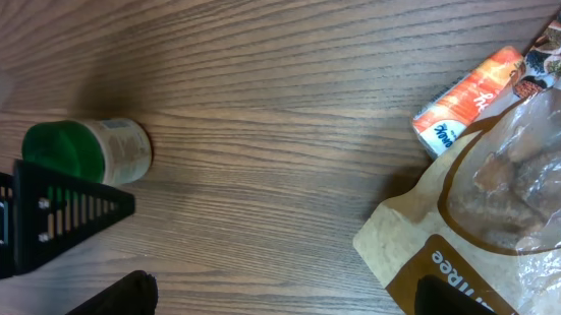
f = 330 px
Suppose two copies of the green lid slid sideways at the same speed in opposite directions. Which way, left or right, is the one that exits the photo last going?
right
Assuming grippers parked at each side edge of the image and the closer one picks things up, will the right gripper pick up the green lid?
no
